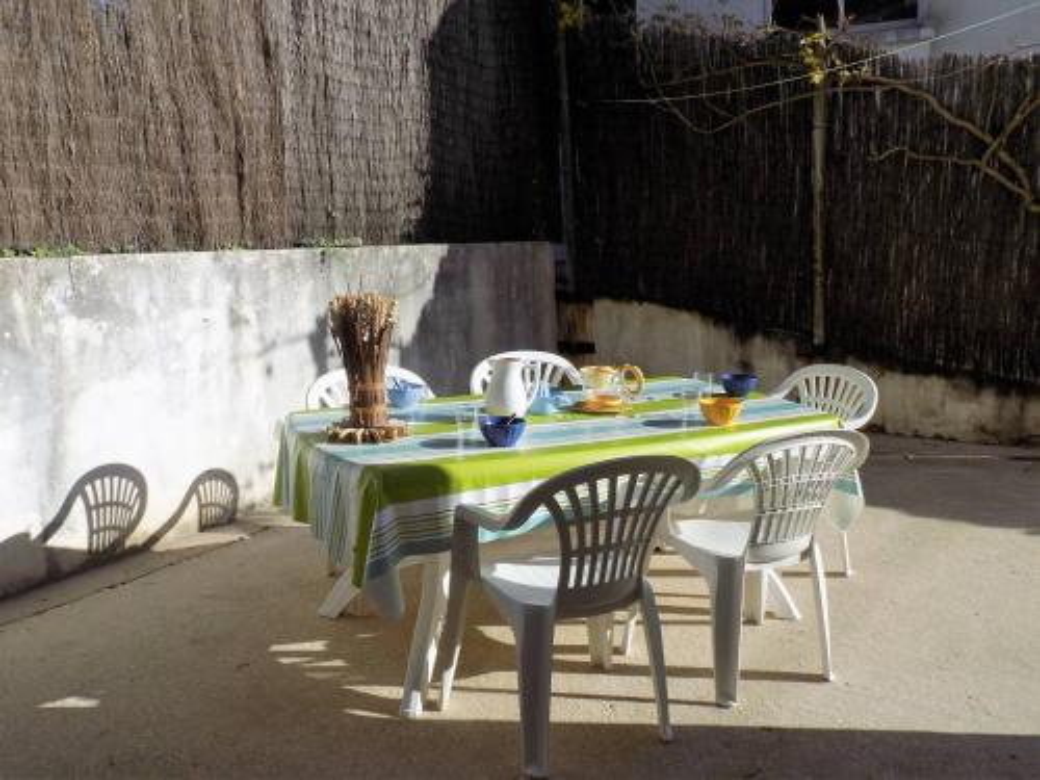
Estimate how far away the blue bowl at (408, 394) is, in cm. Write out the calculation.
Opposite edges: (387, 395), (426, 395)
Actual span ~ 13.2 cm
Span in the image = 426 - 387 = 39 px
Focal length ~ 1020 px
Distance = focal length * actual span / span in the image = 1020 * 13.2 / 39 = 345.2 cm
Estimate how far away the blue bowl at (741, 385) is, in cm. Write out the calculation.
Opposite edges: (720, 383), (758, 385)
Actual span ~ 13.7 cm
Span in the image = sqrt((758 - 720)**2 + (385 - 383)**2) = 38 px
Distance = focal length * actual span / span in the image = 1020 * 13.7 / 38 = 367.7 cm
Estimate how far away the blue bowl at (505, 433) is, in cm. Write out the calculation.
Opposite edges: (479, 428), (526, 428)
Actual span ~ 13.3 cm
Span in the image = 526 - 479 = 47 px
Distance = focal length * actual span / span in the image = 1020 * 13.3 / 47 = 288.6 cm
